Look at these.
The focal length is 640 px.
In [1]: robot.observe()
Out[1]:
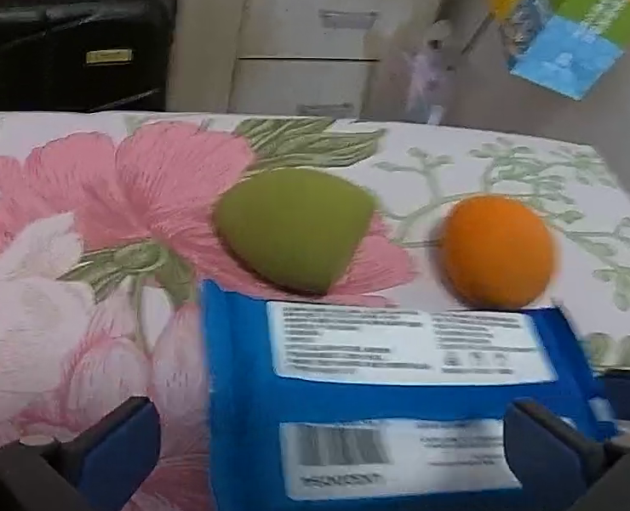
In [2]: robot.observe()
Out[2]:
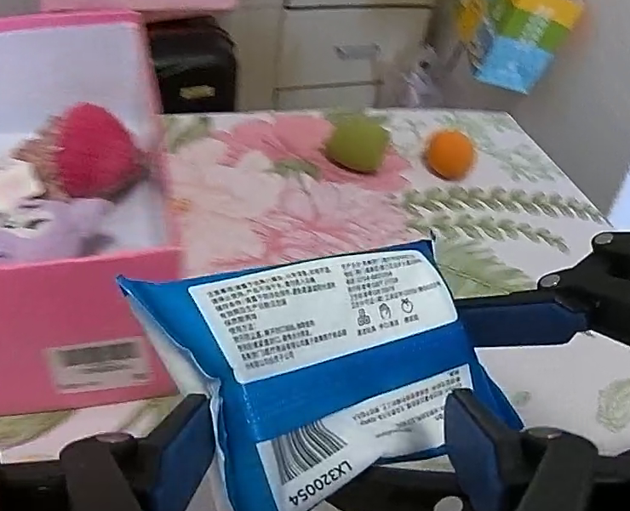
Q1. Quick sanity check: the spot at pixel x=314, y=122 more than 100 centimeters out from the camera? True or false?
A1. False

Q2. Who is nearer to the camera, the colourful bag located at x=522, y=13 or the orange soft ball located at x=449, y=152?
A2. orange soft ball

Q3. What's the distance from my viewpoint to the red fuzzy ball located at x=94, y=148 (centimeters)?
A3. 39.9

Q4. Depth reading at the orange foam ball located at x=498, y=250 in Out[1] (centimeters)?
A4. 21.7

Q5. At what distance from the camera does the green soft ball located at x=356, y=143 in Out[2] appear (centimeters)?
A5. 51.0

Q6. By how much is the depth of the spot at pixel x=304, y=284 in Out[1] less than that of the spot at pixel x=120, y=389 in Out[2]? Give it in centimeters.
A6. 10.9

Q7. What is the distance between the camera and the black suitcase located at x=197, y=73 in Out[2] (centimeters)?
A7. 95.5

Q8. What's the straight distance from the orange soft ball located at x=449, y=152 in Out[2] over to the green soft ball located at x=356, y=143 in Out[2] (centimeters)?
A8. 8.0

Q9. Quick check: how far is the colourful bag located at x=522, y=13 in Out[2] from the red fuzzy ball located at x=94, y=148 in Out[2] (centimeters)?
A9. 71.8

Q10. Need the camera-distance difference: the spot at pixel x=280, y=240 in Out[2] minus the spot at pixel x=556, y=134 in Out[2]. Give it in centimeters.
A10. -54.4

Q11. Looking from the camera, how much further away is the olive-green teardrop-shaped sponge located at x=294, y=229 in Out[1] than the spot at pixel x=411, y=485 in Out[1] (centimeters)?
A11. 4.4

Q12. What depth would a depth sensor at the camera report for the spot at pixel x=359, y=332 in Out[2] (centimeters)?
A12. 18.7

